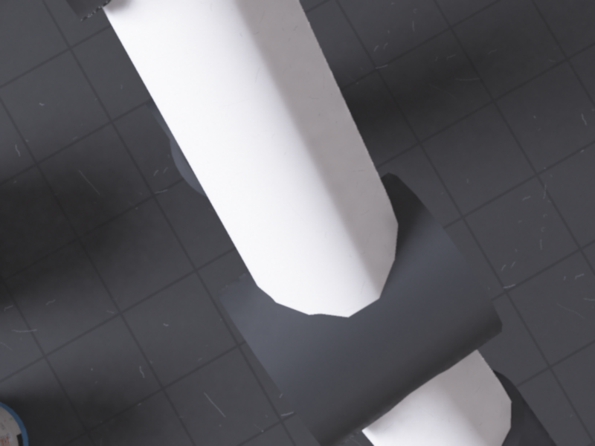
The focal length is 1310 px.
Input: What is the true 3D distance from the point at (479, 91) to the point at (201, 363)?
Output: 24.9 cm
Input: Distance of the point at (294, 206) from the lens?
Output: 37.0 cm
Input: depth of the point at (575, 368)
Output: 82.9 cm
Input: If I'm looking through this camera, how far away is the point at (283, 152)?
Output: 36.0 cm
Input: The point at (349, 259) vs the point at (201, 363), which is nearer the lens?
Output: the point at (349, 259)
Input: Where along the depth axis is the point at (479, 91), counting from the camera?
Output: 84.1 cm
Input: Give me the direct distance from the point at (9, 441) to the point at (294, 206).
Output: 46.0 cm
Input: Work out how far the point at (349, 259) is from the point at (575, 368).
Output: 48.0 cm
